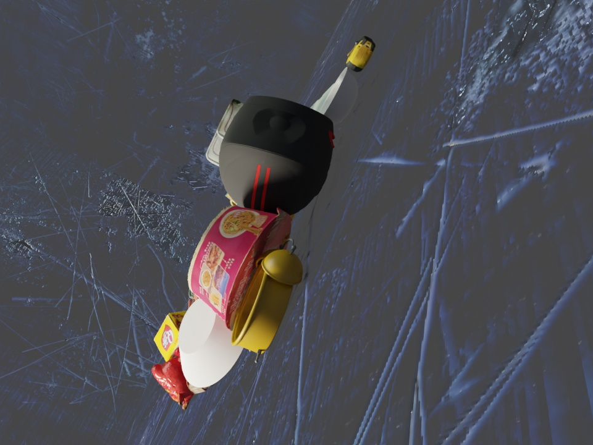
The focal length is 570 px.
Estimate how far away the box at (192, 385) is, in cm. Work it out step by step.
Opposite edges: (212, 313), (202, 392)
Actual size ≈ 13.4 cm
Apparent size = √((212 − 202)² + (392 − 313)²) = 80 px
Depth = focal length × actual size / apparent size = 570 × 13.4 / 80 = 95.5 cm
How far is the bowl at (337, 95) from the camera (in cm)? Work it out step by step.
Opposite edges: (353, 72), (321, 113)
Actual size ≈ 9.0 cm
Apparent size = √((353 − 321)² + (113 − 72)²) = 52 px
Depth = focal length × actual size / apparent size = 570 × 9.0 / 52 = 98.7 cm
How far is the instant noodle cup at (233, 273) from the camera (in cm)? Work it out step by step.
Opposite edges: (282, 211), (216, 313)
Actual size ≈ 17.1 cm
Apparent size = √((282 − 216)² + (313 − 211)²) = 121 px
Depth = focal length × actual size / apparent size = 570 × 17.1 / 121 = 80.6 cm
